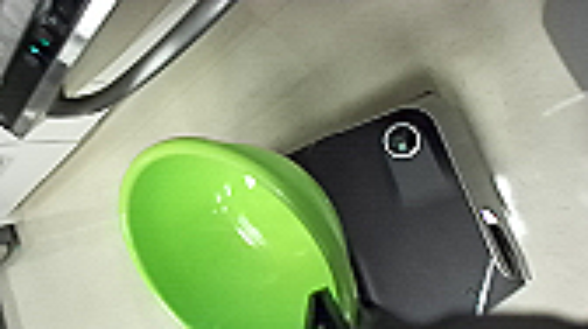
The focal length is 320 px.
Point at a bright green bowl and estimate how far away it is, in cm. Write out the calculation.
Position in the image: (211, 239)
Opposite edges: (124, 232), (341, 232)
Size in pixels = 341 − 124 = 217 px
Physical size ≈ 11.2 cm
Distance from the camera = focal length × physical size / size in pixels = 320 × 11.2 / 217 = 16.5 cm
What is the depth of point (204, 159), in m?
0.158
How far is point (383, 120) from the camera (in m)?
0.506
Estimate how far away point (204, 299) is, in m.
0.172
